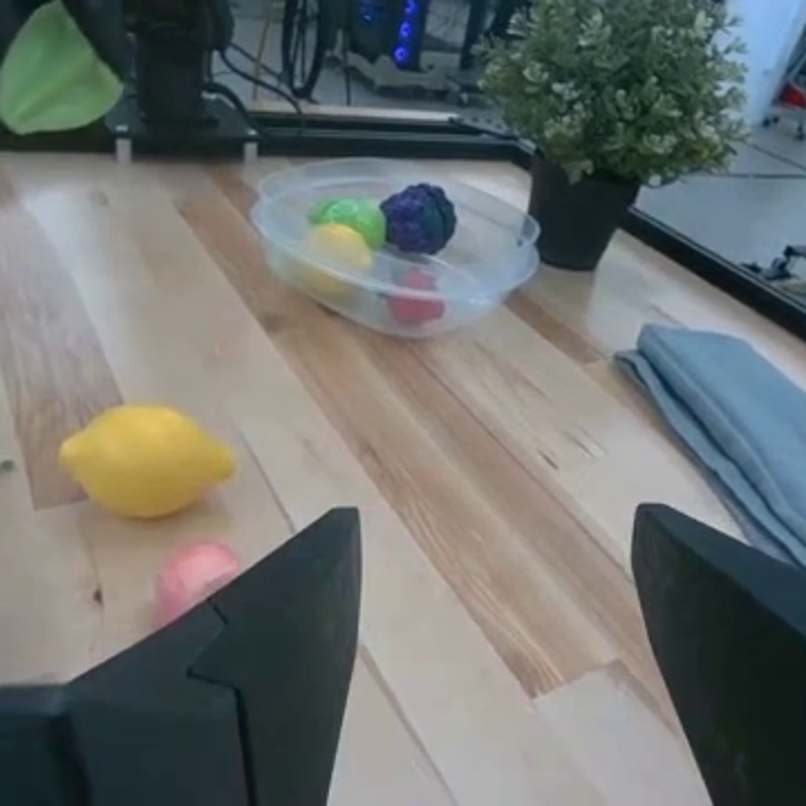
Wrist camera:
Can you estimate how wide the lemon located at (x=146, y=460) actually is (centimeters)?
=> 4.5 centimeters
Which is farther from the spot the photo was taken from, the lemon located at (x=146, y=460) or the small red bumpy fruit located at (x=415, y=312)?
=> the small red bumpy fruit
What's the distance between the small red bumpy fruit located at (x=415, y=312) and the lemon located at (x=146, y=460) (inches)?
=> 7.9 inches
